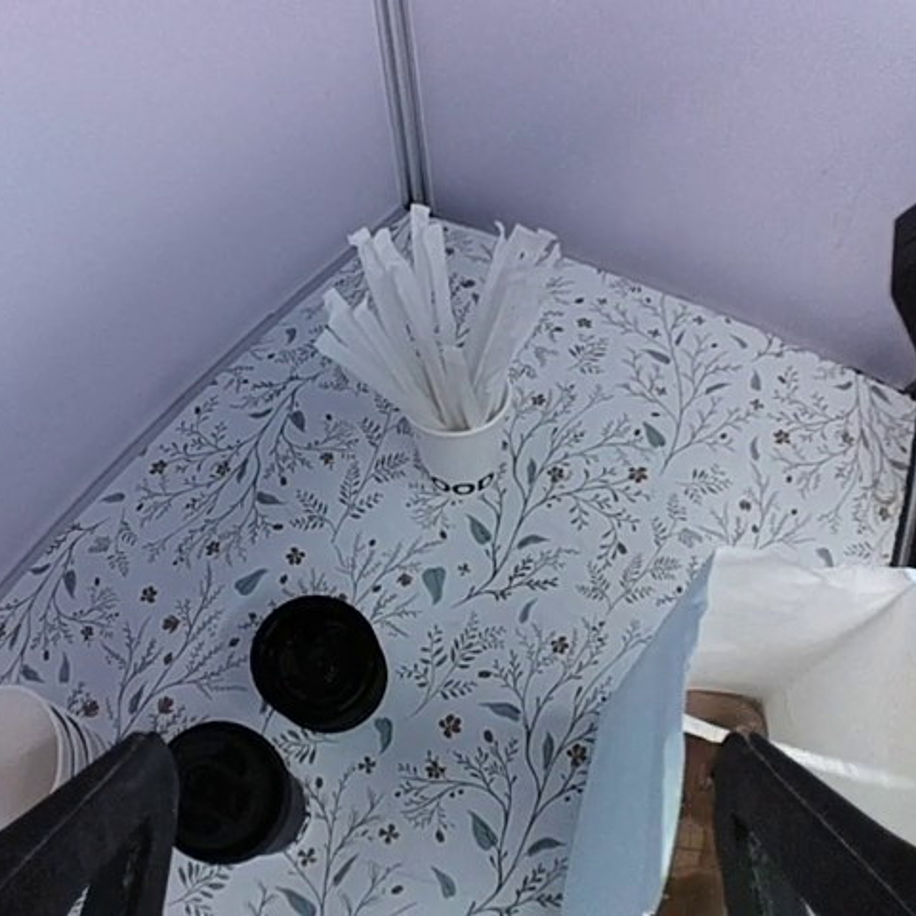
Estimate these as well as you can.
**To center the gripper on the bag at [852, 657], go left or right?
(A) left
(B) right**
B

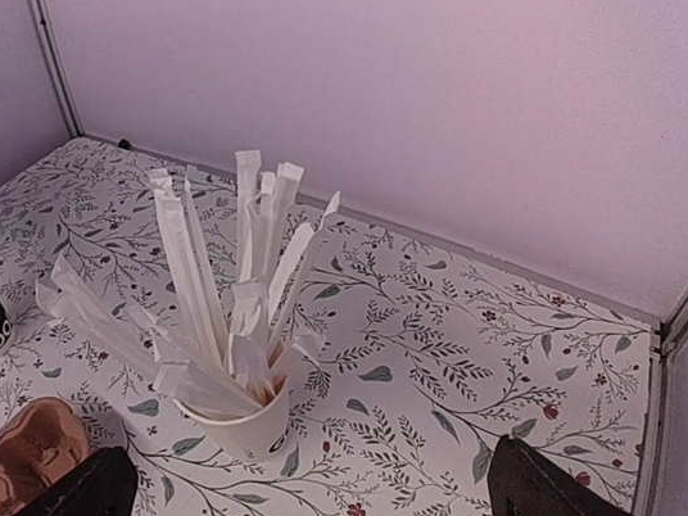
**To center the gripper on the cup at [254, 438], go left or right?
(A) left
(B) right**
A

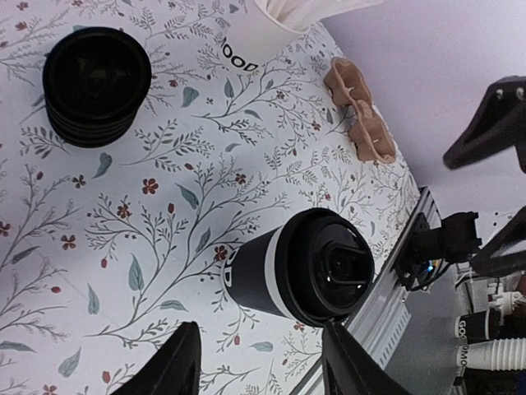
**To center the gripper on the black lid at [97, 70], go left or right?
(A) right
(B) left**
B

